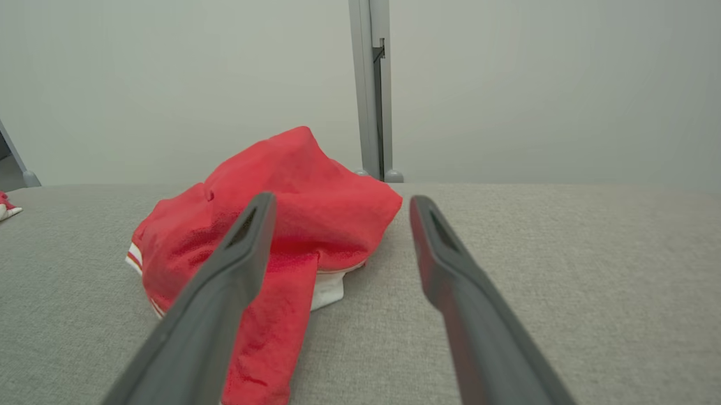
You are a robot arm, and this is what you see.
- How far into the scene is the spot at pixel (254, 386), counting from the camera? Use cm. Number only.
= 18.0
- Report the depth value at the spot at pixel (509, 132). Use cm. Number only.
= 63.4
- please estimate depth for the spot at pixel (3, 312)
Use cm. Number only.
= 25.8
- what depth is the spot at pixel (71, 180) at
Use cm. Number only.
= 89.5
